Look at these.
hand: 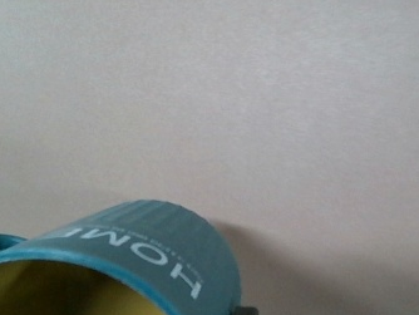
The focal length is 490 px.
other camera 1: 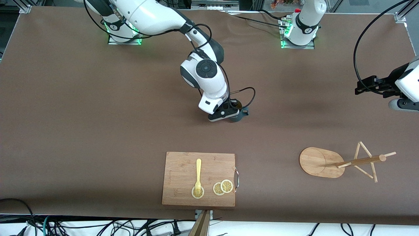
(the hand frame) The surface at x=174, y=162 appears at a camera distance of 27 cm.
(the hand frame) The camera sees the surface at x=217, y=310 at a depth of 14 cm.
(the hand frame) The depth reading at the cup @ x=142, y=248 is 13 cm.
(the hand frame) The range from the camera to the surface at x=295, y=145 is 25 cm.
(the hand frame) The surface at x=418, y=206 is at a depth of 23 cm.
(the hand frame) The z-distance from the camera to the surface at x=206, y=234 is 19 cm.
